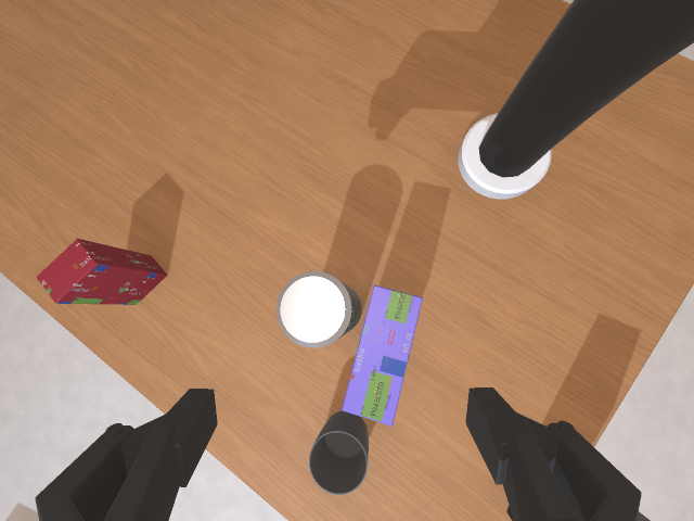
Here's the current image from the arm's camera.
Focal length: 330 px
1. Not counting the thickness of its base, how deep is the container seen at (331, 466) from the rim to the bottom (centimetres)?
~6 centimeters
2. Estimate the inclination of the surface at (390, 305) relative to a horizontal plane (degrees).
~0 deg
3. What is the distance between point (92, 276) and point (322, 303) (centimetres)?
~22 centimeters
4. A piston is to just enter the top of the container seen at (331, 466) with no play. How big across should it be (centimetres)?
~5 centimeters
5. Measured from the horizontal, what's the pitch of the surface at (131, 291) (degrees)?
~90 deg
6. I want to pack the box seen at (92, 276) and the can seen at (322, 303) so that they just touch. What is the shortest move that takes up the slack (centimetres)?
~17 centimeters
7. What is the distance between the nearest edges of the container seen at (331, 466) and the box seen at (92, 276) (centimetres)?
~24 centimeters
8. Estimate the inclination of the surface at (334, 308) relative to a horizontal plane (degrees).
~0 deg
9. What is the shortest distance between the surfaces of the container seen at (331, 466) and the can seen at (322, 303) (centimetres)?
~8 centimeters
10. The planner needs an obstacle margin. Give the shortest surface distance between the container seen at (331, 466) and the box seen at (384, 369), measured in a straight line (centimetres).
~3 centimeters
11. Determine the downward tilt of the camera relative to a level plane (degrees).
~80 deg
